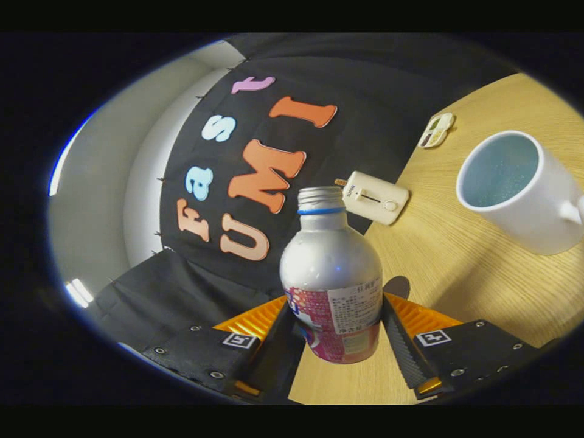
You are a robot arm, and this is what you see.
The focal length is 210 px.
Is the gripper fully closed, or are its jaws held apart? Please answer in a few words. Held apart, around an object.
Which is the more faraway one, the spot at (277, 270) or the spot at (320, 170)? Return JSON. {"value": "spot at (277, 270)"}
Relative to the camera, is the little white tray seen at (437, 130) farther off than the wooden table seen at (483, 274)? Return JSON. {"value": true}
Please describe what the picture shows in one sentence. A fisheye view shows a gripper with a metallic bottle between its jaws, near a mug on a wooden table, with colourful letters reading "Fast UMI" on a black cloth behind.
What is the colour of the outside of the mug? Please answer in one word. White
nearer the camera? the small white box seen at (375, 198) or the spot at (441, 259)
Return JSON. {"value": "spot at (441, 259)"}
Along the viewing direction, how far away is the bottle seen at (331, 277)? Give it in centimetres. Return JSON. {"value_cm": 9.0}
